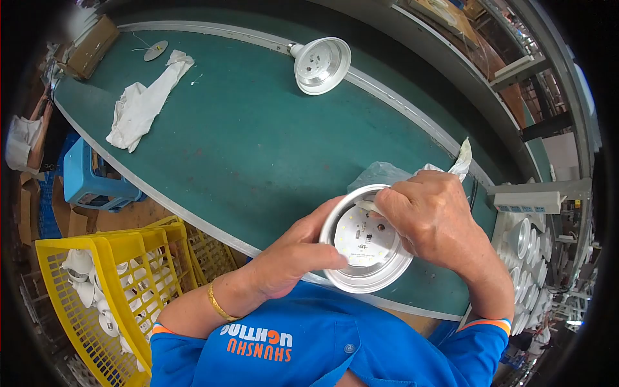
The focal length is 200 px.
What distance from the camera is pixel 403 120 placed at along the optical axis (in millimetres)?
361

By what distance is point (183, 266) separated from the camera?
1.870 ft

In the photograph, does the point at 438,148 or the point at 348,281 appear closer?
the point at 348,281

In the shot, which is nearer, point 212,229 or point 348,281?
point 348,281

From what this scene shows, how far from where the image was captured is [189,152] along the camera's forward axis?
307mm

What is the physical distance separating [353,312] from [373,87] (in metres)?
0.412

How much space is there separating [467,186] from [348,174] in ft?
1.126

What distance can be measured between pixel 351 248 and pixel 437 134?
0.363m

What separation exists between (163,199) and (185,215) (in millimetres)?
60

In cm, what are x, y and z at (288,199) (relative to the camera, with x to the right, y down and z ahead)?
(-2.9, 0.4, 32.7)

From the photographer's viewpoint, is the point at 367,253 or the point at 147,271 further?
the point at 147,271

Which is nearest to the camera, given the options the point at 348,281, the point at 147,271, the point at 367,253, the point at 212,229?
the point at 348,281

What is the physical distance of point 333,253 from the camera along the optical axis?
6.35 inches

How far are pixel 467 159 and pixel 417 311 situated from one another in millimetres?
395

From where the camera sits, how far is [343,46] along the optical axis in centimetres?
27.0

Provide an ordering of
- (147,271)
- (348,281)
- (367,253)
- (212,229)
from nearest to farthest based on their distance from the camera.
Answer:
(348,281)
(367,253)
(212,229)
(147,271)

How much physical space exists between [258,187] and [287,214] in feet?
0.214

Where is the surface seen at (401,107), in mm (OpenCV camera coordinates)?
(208, -192, 359)

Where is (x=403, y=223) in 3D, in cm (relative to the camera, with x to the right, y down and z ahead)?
(7.7, 2.1, 14.2)

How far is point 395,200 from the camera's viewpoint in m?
0.151

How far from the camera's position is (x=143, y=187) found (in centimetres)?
29.2

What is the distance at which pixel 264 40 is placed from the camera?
326 mm

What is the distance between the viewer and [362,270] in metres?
0.216
